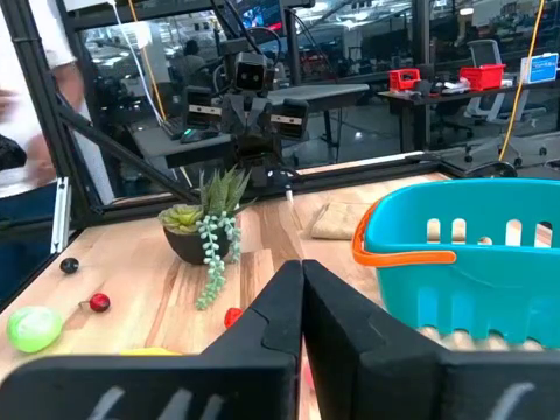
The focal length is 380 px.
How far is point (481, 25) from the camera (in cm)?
301.9
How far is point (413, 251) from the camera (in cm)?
29.1
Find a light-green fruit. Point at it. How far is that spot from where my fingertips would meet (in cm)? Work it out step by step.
Where the fingertips would meet: at (305, 275), depth ≈ 10.9 cm
Light-green fruit: at (34, 322), depth ≈ 38.7 cm
Forward = object depth - fingertip depth = 38.7 - 10.9 = 27.8 cm
Right of the fingertips ≈ -25.3 cm
Down from the fingertips ≈ 9.7 cm
Total distance = sqrt(forward^2 + right^2 + down^2) = sqrt(27.8^2 + (-25.3)^2 + 9.7^2) = 38.8 cm
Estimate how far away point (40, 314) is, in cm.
39.5
